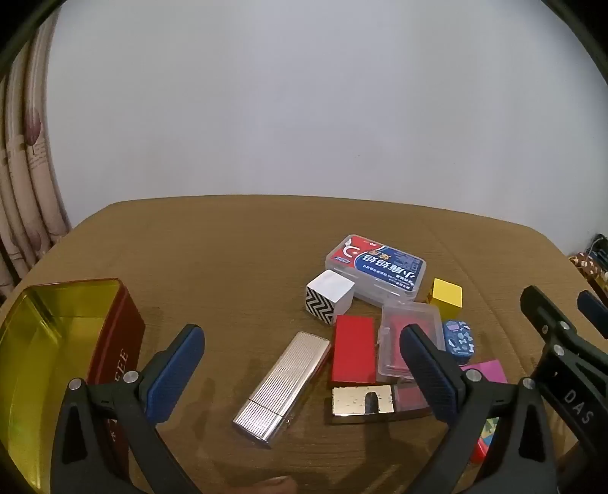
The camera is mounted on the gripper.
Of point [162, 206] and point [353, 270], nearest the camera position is point [353, 270].
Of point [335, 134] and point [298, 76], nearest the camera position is point [298, 76].
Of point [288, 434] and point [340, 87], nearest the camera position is point [288, 434].
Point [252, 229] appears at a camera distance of 28 cm.
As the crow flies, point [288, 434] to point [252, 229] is 23 cm.
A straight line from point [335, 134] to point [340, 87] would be 8 cm long.
